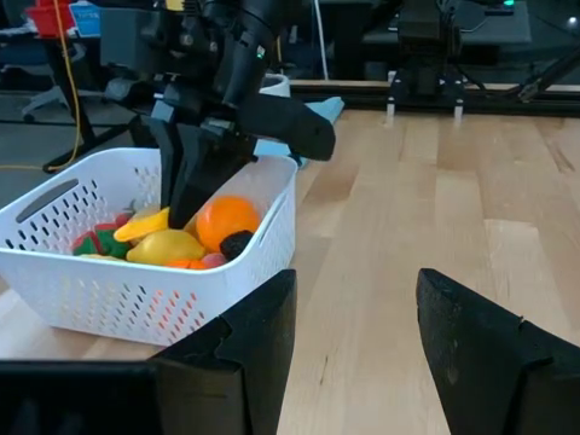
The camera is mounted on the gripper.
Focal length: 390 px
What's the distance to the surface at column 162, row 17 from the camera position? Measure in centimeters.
22.8 cm

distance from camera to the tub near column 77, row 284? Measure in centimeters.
24.9 cm

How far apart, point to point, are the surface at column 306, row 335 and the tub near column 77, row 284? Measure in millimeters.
149 mm

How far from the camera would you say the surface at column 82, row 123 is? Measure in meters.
2.697 m

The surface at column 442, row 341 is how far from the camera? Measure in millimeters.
84 mm

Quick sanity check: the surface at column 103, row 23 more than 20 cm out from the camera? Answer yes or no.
yes

